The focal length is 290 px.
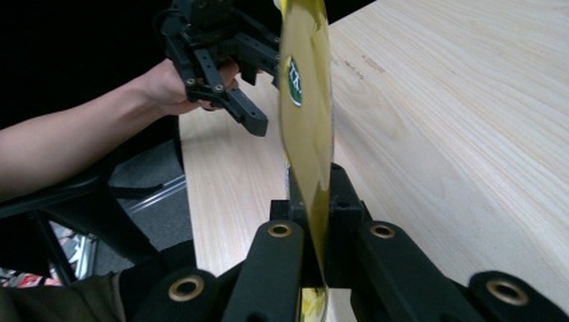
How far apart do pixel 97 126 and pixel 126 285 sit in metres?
0.22

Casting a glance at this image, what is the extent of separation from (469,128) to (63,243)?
1.64 metres

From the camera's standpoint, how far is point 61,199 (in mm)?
405

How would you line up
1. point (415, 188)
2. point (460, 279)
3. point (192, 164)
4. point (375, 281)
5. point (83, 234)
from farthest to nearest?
point (83, 234) > point (192, 164) > point (415, 188) > point (460, 279) > point (375, 281)

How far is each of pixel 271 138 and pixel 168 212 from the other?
3.401 feet

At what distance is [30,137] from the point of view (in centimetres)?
36.3

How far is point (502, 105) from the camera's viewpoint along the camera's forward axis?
0.28 m

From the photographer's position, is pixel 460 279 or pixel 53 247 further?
pixel 53 247

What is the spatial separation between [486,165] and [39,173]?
51.2 cm

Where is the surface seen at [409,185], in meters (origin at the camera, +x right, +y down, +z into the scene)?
(0.116, 0.023, 0.268)

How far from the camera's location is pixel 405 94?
0.34m

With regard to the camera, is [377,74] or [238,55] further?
[377,74]

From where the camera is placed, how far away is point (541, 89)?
0.916 ft

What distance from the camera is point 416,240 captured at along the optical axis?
0.781ft

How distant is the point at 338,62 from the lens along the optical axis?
1.363ft

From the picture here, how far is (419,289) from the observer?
0.171 feet

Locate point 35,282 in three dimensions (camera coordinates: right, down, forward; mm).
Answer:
(-939, 460, 1095)
